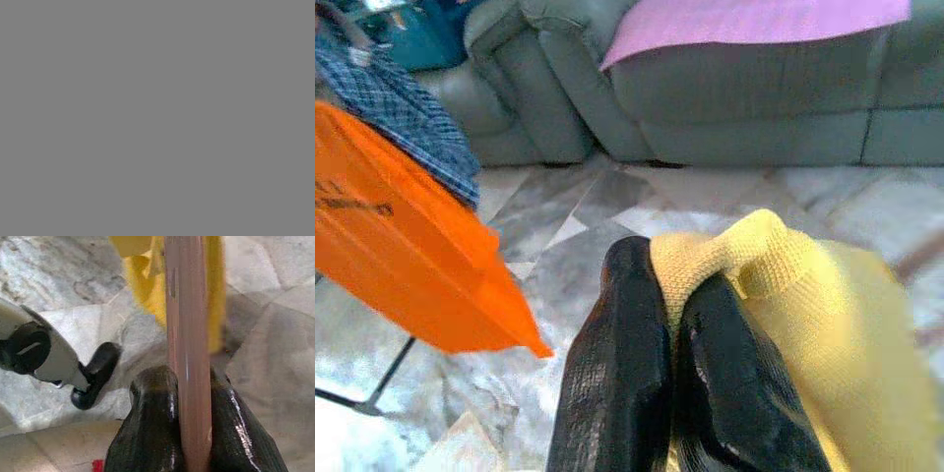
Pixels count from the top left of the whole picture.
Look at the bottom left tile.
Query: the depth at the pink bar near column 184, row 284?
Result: approx. 64 mm
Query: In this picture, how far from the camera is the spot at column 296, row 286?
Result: approx. 790 mm
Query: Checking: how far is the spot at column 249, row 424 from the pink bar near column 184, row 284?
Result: approx. 33 mm
